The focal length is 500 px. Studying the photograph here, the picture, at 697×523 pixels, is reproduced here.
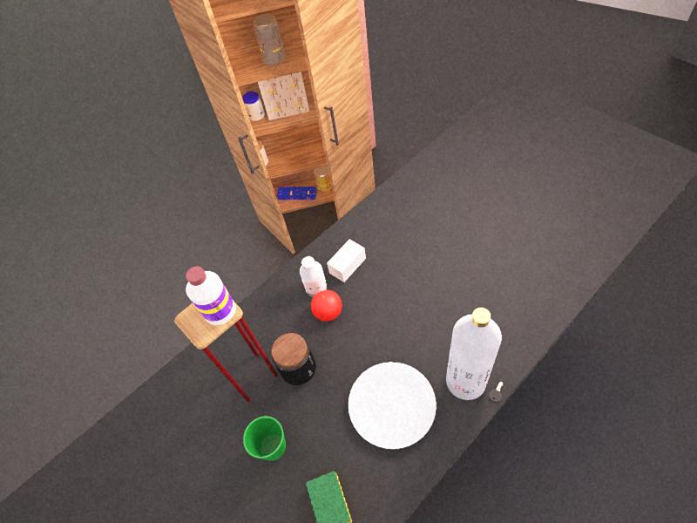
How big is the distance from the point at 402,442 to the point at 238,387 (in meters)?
0.36

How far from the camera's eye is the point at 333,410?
3.619 ft

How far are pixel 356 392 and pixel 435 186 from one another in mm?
650

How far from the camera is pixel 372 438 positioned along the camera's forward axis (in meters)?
1.04

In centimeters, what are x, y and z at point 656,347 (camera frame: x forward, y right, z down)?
(179.0, 111.2, 31.0)

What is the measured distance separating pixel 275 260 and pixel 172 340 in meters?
0.54

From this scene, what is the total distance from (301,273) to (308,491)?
48.4cm

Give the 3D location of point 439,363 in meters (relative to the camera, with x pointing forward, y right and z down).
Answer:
(1.137, 0.209, 0.235)

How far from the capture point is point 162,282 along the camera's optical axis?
2.19 m

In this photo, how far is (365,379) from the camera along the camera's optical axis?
44.09 inches

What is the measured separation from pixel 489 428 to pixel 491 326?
3.163 feet

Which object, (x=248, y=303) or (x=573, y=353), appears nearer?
(x=248, y=303)

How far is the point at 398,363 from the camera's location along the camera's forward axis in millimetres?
1129

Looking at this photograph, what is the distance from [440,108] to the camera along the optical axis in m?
2.63

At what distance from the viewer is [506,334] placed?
1.16 metres

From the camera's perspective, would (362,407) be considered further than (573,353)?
No

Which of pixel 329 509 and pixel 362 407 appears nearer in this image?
pixel 329 509

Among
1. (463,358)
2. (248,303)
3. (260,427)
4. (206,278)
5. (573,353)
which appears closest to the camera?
(206,278)

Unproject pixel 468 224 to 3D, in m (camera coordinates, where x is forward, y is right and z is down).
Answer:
(1.349, 0.326, -0.101)

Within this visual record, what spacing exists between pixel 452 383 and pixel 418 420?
108 mm

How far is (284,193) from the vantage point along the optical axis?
234.2 cm

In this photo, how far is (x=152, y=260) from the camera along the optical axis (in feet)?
7.45

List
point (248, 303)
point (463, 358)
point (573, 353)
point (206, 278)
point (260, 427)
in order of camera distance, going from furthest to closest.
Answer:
point (573, 353), point (248, 303), point (260, 427), point (463, 358), point (206, 278)
